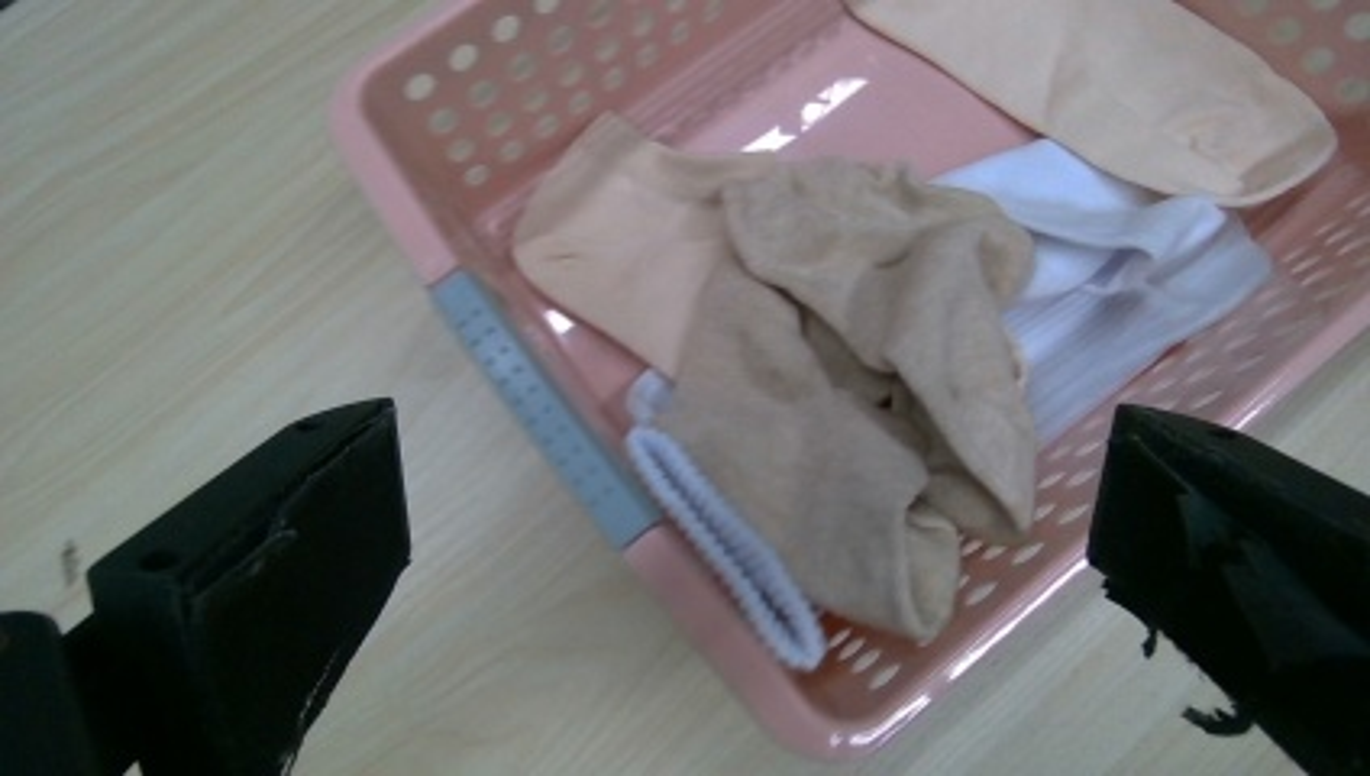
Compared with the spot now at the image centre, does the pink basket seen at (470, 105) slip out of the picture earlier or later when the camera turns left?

later

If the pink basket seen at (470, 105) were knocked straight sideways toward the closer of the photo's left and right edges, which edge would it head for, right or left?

left

